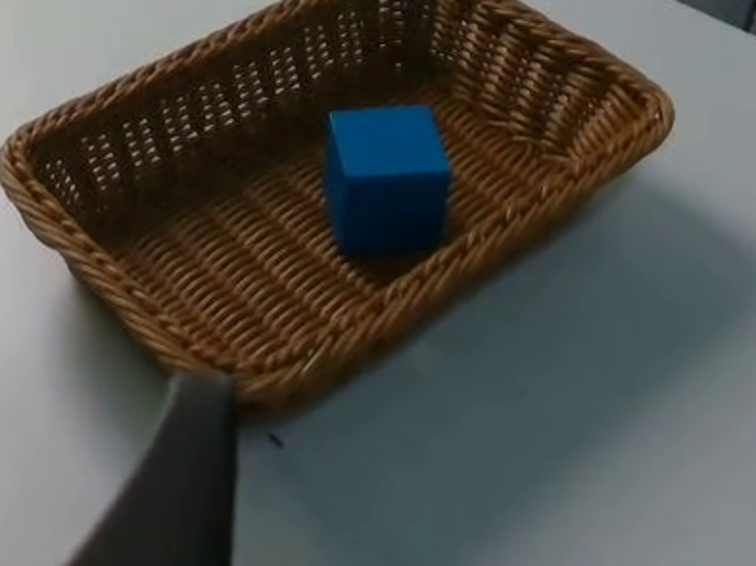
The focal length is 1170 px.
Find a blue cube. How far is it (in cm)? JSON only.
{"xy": [384, 167], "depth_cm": 53.6}
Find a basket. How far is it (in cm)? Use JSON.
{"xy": [171, 181], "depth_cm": 59.9}
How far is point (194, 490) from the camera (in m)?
0.089
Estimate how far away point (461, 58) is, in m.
0.651
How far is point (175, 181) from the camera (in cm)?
59.9
